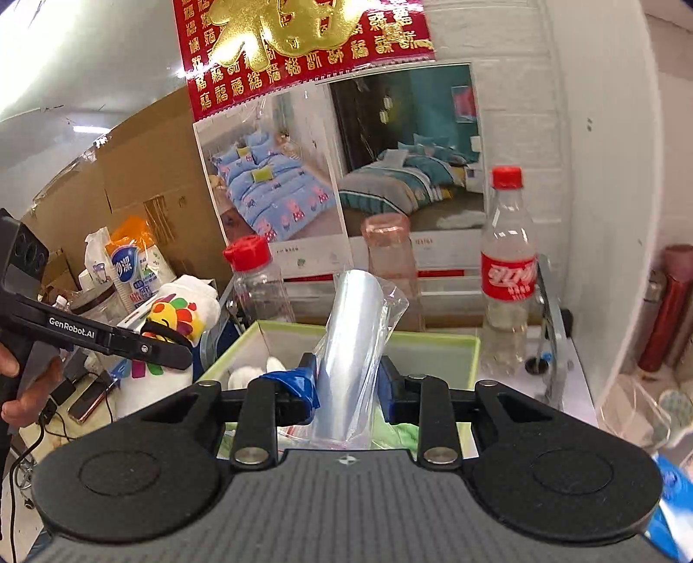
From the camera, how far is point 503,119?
0.33m

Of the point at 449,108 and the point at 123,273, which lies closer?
the point at 449,108

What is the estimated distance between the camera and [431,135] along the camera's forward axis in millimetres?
362

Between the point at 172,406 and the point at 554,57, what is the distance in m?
0.47

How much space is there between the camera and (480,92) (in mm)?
319

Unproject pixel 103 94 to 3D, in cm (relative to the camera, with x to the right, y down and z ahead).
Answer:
(-50.9, -39.3, 43.5)

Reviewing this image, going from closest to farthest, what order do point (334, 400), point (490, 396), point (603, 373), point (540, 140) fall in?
point (490, 396) < point (334, 400) < point (603, 373) < point (540, 140)

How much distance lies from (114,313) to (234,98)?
377mm

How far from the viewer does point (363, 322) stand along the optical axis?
0.489 ft

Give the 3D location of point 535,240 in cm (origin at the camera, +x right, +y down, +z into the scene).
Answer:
(18.0, -4.2, 27.4)

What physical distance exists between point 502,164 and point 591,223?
13.8 cm

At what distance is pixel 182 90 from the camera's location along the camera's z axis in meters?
0.40

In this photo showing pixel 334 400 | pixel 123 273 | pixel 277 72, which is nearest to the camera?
pixel 334 400

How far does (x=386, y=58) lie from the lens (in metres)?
0.33

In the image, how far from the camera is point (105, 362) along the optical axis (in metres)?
0.42

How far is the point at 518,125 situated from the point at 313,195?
0.29 metres

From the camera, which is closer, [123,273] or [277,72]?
[277,72]

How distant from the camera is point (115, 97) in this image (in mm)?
434

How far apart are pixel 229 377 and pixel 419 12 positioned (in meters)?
0.50

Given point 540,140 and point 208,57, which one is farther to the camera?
point 208,57

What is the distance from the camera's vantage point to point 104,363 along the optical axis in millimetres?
420

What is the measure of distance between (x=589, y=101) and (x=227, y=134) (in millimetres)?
469

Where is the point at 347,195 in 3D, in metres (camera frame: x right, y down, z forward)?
(-0.002, -0.120, 0.427)
